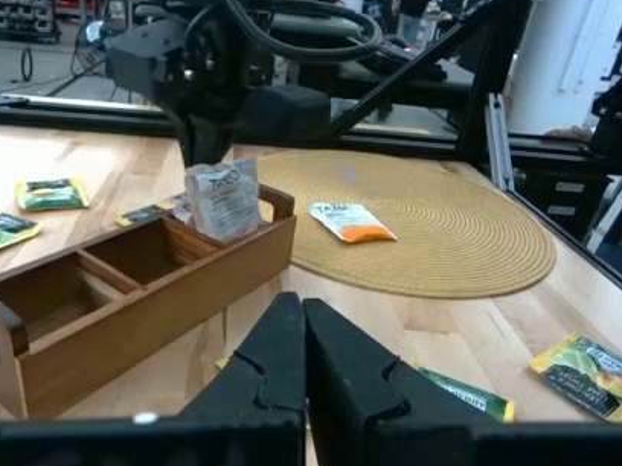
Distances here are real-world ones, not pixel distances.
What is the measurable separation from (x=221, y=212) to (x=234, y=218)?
0.012 metres

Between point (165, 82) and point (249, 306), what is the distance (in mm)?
170

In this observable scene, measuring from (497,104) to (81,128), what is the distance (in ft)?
1.991

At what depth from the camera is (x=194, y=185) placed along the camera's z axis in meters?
0.349

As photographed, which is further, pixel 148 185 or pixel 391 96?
pixel 391 96

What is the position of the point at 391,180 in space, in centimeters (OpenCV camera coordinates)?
(10.3, -6.9, 66.3)

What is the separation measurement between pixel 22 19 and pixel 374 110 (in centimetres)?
377.8

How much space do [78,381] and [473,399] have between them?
231 mm

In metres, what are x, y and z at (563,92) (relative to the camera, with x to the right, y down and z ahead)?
(1.578, -0.890, 3.265)

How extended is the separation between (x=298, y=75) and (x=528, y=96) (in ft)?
9.928

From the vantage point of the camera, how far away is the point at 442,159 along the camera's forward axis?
78.3 centimetres

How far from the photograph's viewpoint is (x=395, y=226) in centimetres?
53.4

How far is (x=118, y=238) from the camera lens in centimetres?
34.2

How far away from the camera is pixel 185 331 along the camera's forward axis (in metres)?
0.327

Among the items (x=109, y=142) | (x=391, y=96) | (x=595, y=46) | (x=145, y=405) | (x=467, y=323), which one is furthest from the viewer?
(x=595, y=46)

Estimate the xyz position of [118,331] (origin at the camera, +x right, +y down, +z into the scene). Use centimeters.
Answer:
(-11.1, 5.7, 27.4)

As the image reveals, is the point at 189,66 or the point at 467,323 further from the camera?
the point at 467,323

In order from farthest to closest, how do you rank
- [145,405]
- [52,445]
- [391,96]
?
[391,96], [145,405], [52,445]

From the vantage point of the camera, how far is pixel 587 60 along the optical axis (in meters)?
3.133

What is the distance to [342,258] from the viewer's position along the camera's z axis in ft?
1.491

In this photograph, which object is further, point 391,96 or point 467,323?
point 391,96

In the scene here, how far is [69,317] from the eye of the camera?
12.27 inches

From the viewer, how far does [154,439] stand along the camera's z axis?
0.035 meters
